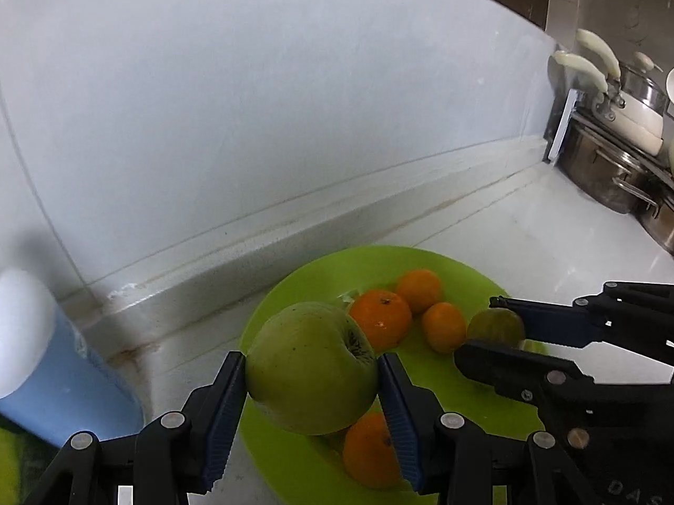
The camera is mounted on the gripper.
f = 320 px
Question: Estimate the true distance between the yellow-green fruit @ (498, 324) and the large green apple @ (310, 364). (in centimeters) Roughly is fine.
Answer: Around 8 cm.

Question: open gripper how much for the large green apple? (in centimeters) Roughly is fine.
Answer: Around 4 cm.

